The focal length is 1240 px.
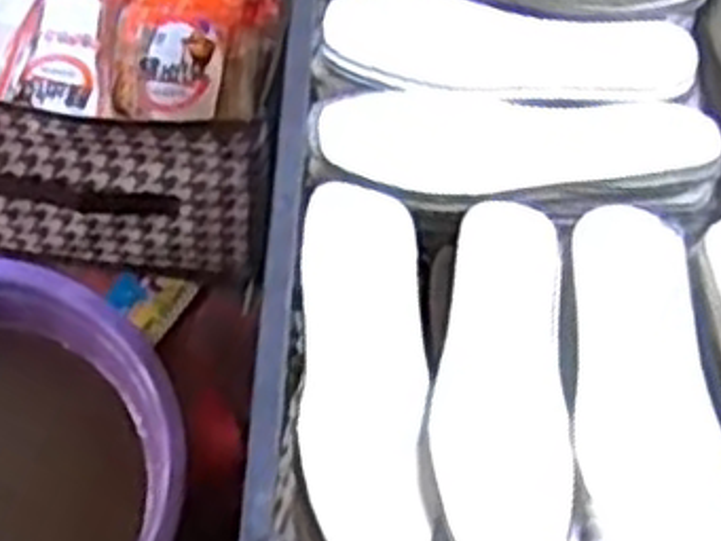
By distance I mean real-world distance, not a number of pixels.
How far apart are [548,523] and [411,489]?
0.214ft

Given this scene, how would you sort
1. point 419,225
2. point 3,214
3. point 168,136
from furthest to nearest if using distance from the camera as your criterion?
point 3,214 > point 168,136 > point 419,225

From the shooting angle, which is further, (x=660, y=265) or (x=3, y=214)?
(x=3, y=214)

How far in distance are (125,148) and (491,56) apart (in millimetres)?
244

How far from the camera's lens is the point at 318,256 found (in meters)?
0.670

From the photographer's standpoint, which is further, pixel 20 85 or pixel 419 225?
pixel 20 85

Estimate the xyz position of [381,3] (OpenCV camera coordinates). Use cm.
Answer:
(1.2, -16.6, 77.9)

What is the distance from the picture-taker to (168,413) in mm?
777

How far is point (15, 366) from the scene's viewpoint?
826 millimetres

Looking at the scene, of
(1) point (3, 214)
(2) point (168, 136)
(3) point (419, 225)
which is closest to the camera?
(3) point (419, 225)

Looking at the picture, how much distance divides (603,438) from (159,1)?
52.9 cm

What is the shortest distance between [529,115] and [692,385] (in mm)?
187

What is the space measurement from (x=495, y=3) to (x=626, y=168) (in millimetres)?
142

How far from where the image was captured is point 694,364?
67.4 centimetres

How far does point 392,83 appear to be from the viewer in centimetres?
75.1

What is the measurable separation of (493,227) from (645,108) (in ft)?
0.414

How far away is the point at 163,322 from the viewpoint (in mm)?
921

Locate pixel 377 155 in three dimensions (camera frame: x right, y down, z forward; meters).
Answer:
(0.009, -0.066, 0.715)

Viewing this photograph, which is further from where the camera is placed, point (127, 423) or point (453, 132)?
point (127, 423)

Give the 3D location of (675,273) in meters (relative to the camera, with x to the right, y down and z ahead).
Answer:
(0.169, 0.002, 0.708)

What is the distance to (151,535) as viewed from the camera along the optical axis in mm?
743

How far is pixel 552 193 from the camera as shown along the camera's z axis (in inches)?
28.48

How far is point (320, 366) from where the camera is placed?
2.091 feet
